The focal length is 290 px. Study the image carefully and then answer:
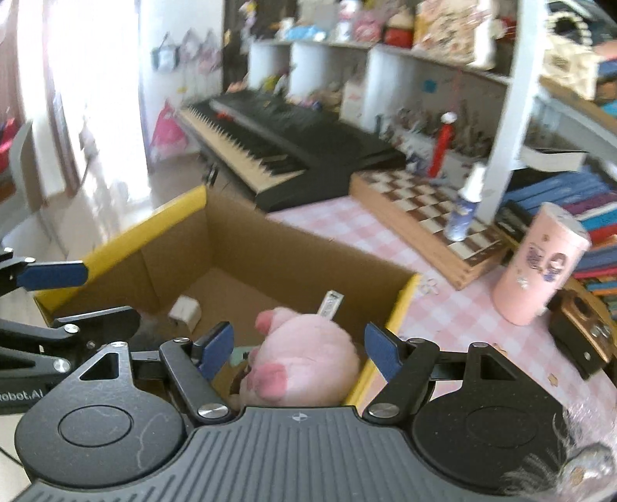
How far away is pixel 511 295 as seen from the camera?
316mm

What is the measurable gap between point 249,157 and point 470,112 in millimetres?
553

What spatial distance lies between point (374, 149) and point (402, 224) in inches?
9.42

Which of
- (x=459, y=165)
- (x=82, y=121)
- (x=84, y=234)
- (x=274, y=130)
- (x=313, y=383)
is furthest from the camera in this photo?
(x=82, y=121)

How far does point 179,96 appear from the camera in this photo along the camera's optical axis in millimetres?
1930

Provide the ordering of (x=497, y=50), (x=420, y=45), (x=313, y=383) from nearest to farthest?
(x=313, y=383), (x=497, y=50), (x=420, y=45)

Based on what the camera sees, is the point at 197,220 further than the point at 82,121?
No

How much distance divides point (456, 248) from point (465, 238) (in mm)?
38

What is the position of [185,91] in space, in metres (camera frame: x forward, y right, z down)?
(1.930, -0.978, -1.294)

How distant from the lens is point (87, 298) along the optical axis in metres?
0.198

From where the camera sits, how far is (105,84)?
1.654m

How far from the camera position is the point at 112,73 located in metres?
1.624

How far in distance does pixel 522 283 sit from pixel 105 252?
0.461 m

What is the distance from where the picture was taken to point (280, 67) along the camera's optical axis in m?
1.154

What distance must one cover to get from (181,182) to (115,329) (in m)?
2.206

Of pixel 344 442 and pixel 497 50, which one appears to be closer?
pixel 344 442

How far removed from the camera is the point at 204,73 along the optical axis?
6.268 feet

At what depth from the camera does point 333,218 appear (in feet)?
1.550

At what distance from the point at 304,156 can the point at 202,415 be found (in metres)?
0.585

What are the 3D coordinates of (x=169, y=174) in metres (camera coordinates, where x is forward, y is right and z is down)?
(2.149, -1.138, -0.636)

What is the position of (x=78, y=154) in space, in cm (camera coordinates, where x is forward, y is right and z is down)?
(202.9, -219.9, -95.4)

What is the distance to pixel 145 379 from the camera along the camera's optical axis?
2.94 inches

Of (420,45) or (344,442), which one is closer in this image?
(344,442)
